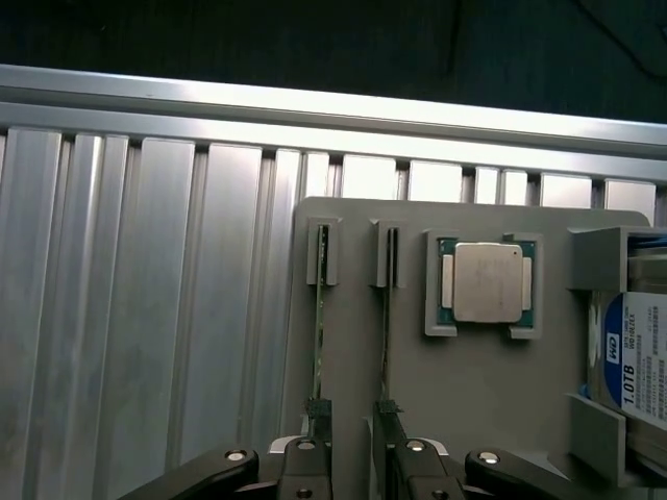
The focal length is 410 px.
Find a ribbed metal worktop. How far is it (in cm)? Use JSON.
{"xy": [155, 313], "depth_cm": 23.7}
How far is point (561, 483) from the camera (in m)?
0.091
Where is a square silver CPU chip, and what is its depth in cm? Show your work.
Pixel: (485, 281)
Edges: (487, 243), (487, 322)
Apparent size = 322 - 243 = 79 px
Physical size ≈ 4.3 cm
Depth = focal length · physical size / apparent size = 410 · 4.3 / 79 = 22.3 cm
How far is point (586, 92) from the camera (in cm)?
115.3
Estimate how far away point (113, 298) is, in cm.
23.7
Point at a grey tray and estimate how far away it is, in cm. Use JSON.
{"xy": [470, 406], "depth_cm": 23.1}
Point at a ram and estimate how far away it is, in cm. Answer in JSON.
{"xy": [319, 344], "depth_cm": 21.7}
